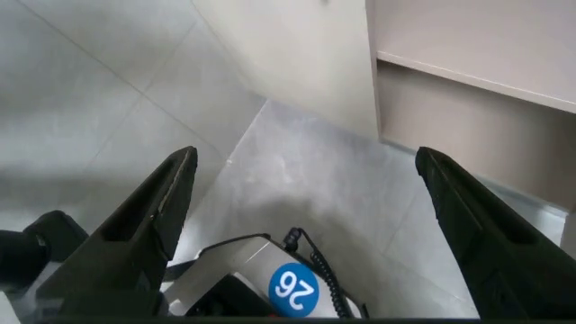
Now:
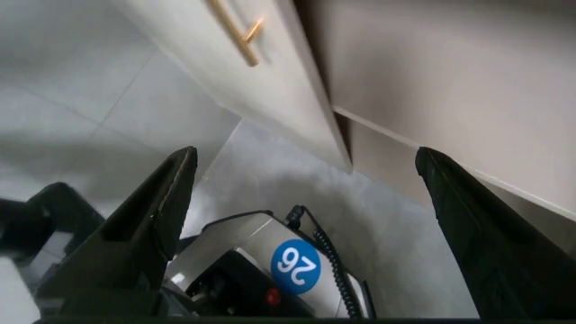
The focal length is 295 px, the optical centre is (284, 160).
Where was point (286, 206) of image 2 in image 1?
[282, 230]
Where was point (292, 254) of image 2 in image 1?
[289, 278]
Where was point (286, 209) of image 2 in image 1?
[283, 232]
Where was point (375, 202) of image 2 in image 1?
[373, 222]
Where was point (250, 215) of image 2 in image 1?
[248, 239]
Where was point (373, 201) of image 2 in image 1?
[371, 220]
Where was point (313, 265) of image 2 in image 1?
[311, 290]
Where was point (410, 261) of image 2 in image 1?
[410, 281]
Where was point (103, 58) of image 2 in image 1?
[101, 87]
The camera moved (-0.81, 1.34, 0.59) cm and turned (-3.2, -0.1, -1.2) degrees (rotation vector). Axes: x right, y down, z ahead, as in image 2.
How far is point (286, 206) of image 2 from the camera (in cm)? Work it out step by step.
In image 1: (282, 230)
Lens distortion: small
Without the rotation = (282, 230) rotated by (3.2, 0.1, 1.2) degrees = (281, 213)
Shift in y = 213 - 206 = 7 px, too small to triangulate
Estimated depth: about 84.6 cm
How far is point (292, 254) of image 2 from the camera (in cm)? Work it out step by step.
In image 1: (289, 278)
Lens distortion: small
Without the rotation = (289, 278) rotated by (3.2, 0.1, 1.2) degrees = (287, 259)
Shift in x = 287 - 292 = -5 px, too small to triangulate
Estimated depth: about 55.6 cm
